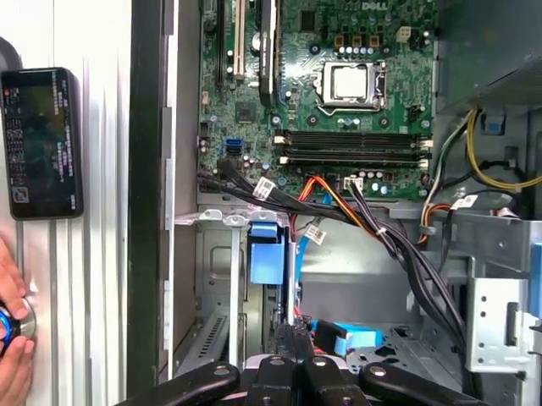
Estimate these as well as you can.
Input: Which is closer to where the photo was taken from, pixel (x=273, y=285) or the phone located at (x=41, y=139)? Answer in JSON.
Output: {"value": "pixel (x=273, y=285)"}
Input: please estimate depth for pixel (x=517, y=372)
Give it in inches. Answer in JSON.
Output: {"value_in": 8.6}
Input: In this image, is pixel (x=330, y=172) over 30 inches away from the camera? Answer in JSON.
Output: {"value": false}
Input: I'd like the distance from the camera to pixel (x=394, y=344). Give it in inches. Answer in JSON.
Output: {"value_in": 13.5}
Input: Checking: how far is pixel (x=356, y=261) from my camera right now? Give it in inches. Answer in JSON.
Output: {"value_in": 14.7}
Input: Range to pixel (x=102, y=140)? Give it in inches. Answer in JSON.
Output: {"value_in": 14.8}
